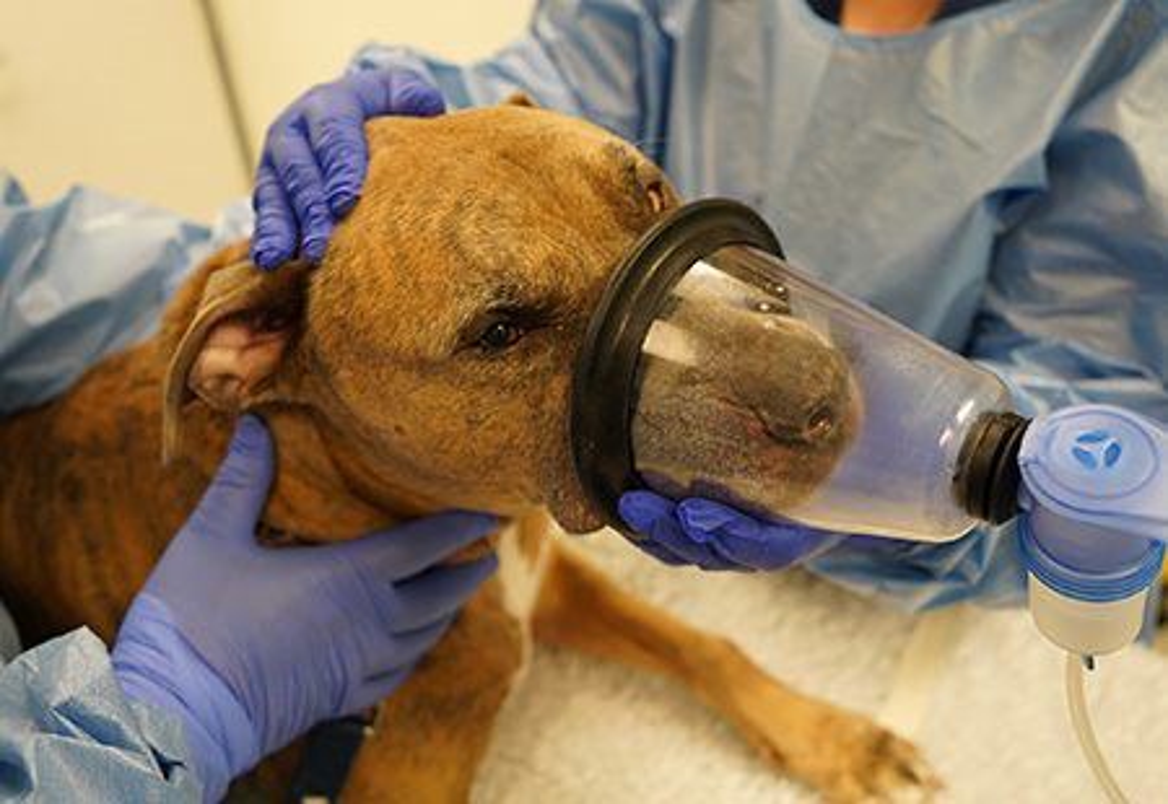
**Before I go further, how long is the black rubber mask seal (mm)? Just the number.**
116

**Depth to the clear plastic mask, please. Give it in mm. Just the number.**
579

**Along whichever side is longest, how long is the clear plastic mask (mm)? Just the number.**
154

